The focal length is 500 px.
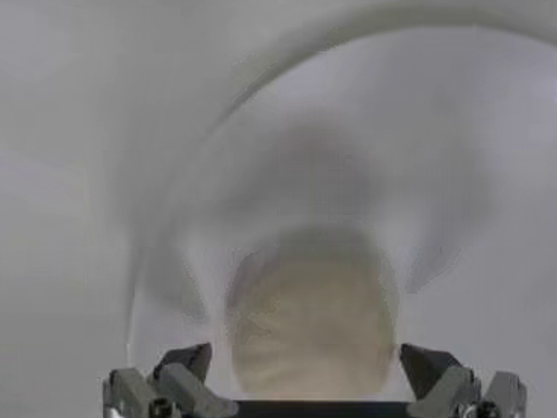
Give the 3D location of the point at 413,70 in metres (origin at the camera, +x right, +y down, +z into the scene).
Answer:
(0.068, -0.069, 0.253)

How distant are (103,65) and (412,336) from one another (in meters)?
0.213

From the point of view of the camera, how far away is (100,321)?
0.823ft

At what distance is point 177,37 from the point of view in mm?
260

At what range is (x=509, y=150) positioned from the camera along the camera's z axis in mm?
261

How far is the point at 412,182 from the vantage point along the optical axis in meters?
0.258

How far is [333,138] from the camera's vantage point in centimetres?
25.2

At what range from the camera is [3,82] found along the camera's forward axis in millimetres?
254

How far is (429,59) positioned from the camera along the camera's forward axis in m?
0.253

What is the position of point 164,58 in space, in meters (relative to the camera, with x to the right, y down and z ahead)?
(-0.059, -0.077, 0.259)

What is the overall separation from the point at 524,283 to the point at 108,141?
0.231 m

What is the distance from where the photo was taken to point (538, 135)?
26.2 centimetres

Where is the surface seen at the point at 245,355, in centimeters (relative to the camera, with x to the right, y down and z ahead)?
(-1.7, 7.6, 25.3)

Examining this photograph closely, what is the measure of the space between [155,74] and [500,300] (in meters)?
0.217

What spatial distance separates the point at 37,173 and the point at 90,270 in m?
0.056

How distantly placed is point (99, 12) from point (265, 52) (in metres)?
0.087

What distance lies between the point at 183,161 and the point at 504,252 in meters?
0.176

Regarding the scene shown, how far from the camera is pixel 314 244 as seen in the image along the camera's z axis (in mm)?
254
